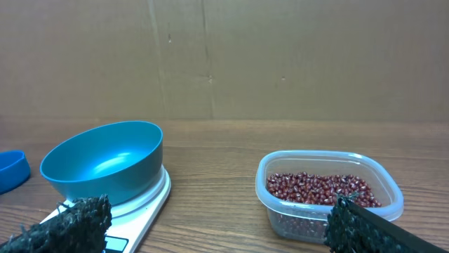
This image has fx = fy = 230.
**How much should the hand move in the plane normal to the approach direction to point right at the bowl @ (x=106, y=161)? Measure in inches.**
Go 8.1 in to the left and 6.0 in down.

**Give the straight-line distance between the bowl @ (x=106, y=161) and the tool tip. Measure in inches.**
14.4 in from the fingertips.

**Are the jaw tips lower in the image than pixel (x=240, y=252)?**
No.

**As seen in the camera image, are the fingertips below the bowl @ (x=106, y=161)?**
Yes.

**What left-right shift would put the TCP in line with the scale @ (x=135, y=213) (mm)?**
Should be 122 mm to the left.

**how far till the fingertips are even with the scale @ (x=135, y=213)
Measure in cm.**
16.1 cm in the pointing direction.

